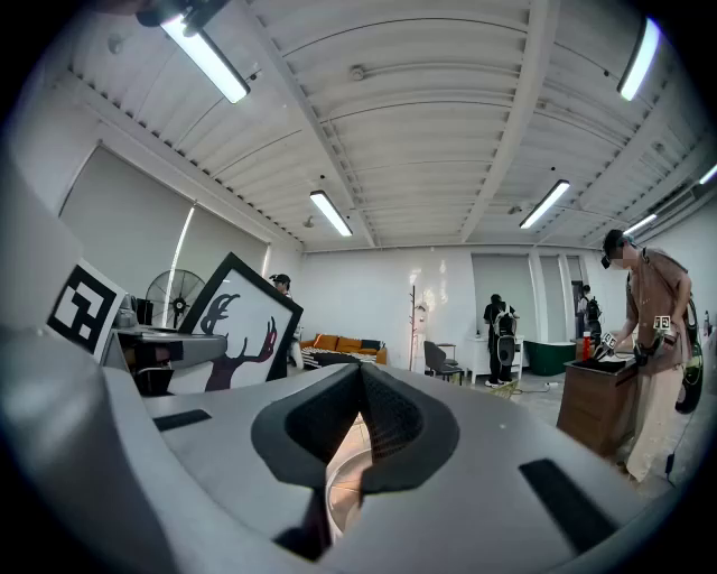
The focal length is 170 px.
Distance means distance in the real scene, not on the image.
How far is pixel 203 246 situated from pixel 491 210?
486.5 centimetres

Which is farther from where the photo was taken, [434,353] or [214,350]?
[434,353]

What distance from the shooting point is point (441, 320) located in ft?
10.410

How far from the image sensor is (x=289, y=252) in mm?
4031

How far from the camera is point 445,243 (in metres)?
3.358

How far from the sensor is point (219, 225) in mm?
2434

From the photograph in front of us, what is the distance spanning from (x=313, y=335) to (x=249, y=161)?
3.634 metres

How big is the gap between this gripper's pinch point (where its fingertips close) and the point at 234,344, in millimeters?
181

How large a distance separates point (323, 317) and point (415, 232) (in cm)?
284.7

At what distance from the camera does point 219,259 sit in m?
2.486

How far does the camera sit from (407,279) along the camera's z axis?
3.591 m

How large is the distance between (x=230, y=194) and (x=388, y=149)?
257.7 cm

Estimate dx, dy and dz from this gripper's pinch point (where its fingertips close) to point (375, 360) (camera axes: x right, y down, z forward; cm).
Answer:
(31.4, 135.9, 270.7)

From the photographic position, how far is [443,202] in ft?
7.829

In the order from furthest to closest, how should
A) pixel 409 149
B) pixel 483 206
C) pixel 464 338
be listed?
pixel 464 338 → pixel 483 206 → pixel 409 149

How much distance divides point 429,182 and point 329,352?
3.412 m

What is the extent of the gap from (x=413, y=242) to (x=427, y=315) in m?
1.581

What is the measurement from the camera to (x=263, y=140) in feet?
4.775

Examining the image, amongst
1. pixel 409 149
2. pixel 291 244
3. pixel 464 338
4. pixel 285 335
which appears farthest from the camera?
pixel 291 244

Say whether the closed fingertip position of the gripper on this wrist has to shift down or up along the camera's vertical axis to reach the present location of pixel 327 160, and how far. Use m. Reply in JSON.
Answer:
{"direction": "up", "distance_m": 1.367}

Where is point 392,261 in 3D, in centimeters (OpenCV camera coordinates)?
(77.6, -42.1, 378.8)

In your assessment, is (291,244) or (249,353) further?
(291,244)

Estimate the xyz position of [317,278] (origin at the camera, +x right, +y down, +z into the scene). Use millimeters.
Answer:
(-1038, -44, 4239)

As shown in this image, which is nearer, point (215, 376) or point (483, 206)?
point (215, 376)

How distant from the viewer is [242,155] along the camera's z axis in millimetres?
1607

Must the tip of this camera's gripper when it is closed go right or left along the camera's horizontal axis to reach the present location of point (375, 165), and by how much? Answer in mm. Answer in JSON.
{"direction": "right", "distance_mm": 222}

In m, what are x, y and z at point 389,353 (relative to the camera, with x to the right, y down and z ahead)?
(0.641, 1.527, 3.334)
